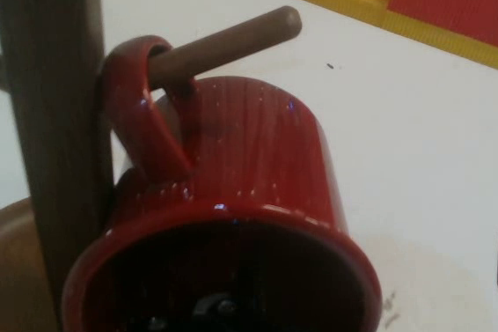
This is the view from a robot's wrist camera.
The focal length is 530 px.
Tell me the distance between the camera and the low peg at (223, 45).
0.158 m

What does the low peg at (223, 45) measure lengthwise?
0.048 m

